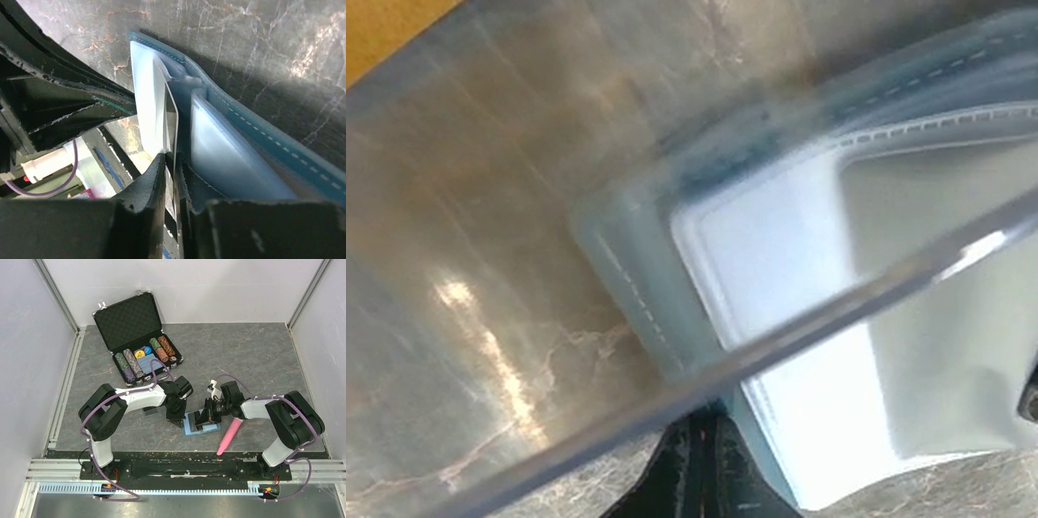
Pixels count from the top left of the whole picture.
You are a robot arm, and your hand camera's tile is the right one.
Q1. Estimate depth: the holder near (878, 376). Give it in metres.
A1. Roughly 0.143 m.

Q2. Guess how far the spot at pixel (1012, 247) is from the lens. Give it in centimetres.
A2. Maybe 12.8 cm.

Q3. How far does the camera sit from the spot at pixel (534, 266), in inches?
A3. 4.5 in from the camera.

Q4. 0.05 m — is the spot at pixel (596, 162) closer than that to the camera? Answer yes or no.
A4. no

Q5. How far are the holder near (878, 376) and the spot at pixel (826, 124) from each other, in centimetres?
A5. 5.4 cm

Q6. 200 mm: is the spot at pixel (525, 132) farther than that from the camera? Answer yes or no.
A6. no

